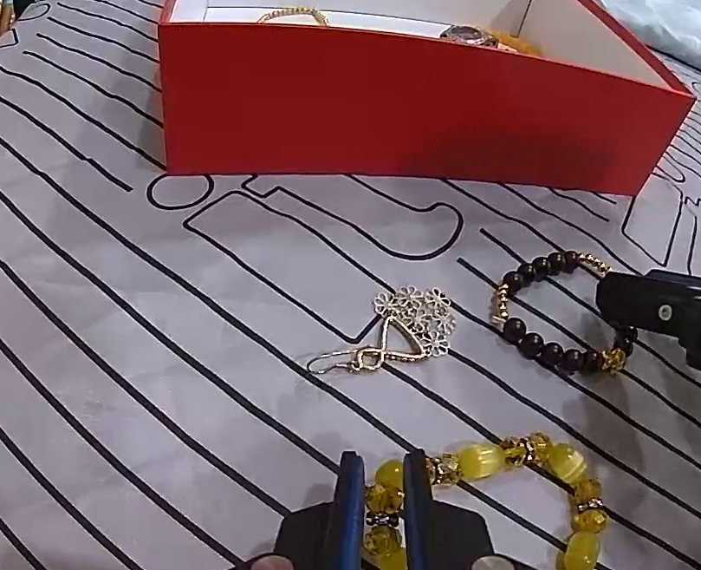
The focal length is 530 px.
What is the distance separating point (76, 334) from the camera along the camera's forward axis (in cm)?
15.0

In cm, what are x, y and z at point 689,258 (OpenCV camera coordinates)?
(16.7, -1.6, 22.6)

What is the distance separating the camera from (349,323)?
171mm

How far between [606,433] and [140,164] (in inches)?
7.92

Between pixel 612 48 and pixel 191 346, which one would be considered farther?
pixel 612 48

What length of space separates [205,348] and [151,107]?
132 mm

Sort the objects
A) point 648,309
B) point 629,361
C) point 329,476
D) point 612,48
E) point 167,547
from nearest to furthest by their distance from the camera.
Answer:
point 167,547, point 329,476, point 648,309, point 629,361, point 612,48

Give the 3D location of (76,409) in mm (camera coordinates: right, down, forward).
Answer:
(-79, 34, 136)

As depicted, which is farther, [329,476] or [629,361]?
[629,361]

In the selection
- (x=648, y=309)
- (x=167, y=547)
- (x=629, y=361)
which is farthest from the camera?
(x=629, y=361)

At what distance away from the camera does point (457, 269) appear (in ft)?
0.632

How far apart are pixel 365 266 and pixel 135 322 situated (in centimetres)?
8.0

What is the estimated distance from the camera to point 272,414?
0.147 meters

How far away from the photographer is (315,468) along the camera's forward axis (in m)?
0.140

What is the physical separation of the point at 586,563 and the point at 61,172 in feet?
0.764

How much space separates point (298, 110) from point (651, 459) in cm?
17.6

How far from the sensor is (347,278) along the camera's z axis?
18.1cm

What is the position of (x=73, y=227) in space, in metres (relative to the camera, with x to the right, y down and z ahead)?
(-0.100, -0.022, 0.174)

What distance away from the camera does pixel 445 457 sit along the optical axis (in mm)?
147

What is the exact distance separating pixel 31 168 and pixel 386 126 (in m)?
0.146

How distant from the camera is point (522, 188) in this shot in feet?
0.753

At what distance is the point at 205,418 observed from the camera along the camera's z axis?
0.467ft

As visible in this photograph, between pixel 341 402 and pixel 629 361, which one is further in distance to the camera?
pixel 629 361
